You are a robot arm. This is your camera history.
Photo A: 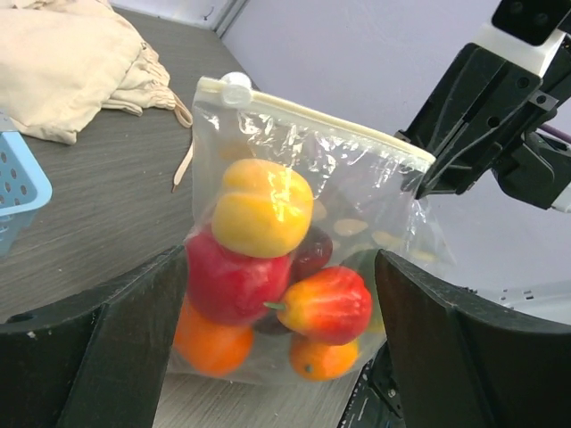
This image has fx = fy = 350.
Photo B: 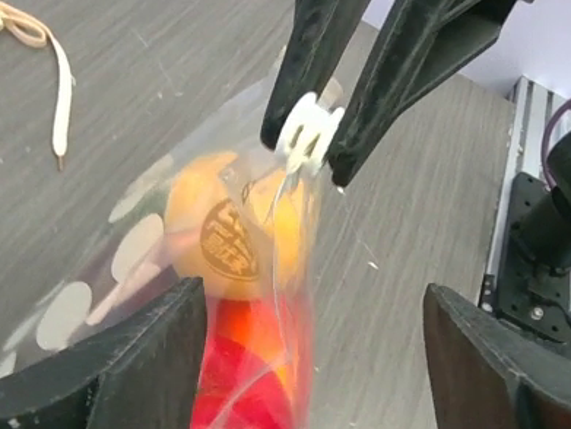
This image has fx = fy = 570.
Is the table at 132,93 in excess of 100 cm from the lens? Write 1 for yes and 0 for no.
0
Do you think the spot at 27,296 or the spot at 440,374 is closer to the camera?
spot at 440,374
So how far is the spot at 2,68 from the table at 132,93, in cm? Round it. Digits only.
10
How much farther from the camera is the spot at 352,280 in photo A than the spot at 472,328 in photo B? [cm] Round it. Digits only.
12
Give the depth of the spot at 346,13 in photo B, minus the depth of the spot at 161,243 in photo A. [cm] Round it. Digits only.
-27
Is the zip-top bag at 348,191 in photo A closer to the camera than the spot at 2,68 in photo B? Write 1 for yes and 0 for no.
1
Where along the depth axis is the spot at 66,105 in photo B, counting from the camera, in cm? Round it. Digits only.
48
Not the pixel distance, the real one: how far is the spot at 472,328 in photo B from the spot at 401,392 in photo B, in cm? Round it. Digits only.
32
